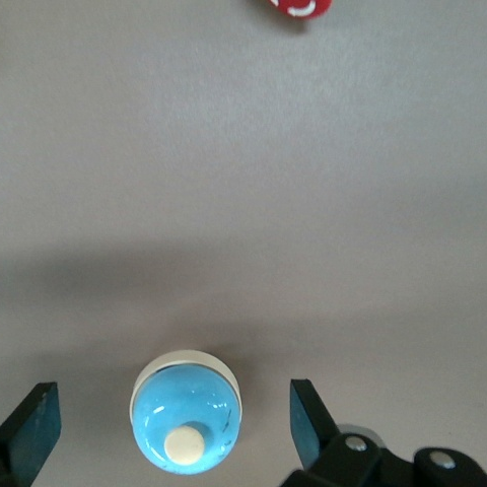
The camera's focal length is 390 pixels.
1. Give the along-axis distance from the fingertip plane to the bell. Use millimeters. A rough figure will do. Reply in plain English.
Estimated 22 millimetres.
2. On the wrist camera, does the arm need to shift up or down to be pointed dead at the bell? Reply in plain English.
Down, as the camera sees it.
3. How far do I need to slide sideways to line up with the bell, in millimeters? A rough figure will do. Reply in plain English.
4 millimetres right, approximately.
